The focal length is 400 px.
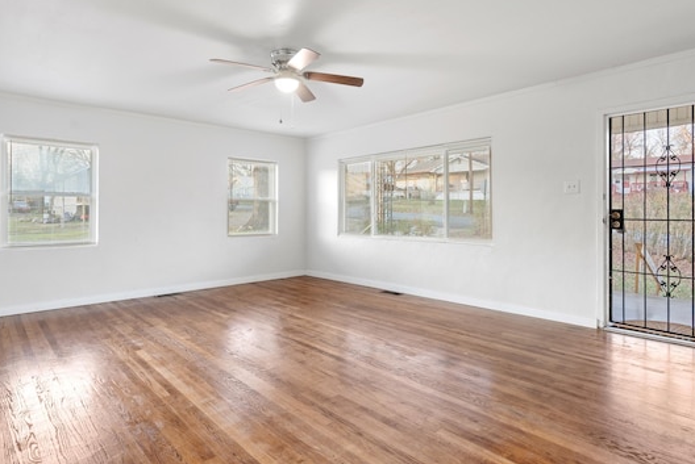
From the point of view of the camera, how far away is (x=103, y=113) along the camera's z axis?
514 cm

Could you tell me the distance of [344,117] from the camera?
5.62 meters

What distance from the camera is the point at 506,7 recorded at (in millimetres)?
2587

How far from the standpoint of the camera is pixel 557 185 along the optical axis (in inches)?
164

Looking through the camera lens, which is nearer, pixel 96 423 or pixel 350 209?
pixel 96 423

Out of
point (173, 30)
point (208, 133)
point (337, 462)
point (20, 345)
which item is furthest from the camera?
point (208, 133)

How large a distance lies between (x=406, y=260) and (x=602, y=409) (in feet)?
11.6

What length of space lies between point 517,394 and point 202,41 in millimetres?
3363

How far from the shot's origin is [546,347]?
3.40 meters

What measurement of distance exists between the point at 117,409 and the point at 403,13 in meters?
3.04

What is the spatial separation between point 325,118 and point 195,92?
6.06ft

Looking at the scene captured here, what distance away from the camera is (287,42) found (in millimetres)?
3125

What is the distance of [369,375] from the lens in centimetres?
287

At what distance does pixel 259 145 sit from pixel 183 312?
308 cm

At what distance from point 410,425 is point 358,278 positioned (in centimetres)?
426

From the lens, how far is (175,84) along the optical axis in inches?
164

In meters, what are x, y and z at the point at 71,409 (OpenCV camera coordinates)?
(-1.61, 1.04, 2.42)

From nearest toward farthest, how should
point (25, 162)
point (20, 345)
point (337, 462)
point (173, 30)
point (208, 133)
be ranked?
point (337, 462) < point (173, 30) < point (20, 345) < point (25, 162) < point (208, 133)

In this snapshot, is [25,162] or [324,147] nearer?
[25,162]

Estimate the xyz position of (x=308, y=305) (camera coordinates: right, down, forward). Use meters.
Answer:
(-0.48, 0.90, 5.02)

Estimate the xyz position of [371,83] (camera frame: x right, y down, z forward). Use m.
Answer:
(0.25, -1.54, 4.12)

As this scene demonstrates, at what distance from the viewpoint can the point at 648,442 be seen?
2.01 meters

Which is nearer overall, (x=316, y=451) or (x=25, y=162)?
(x=316, y=451)
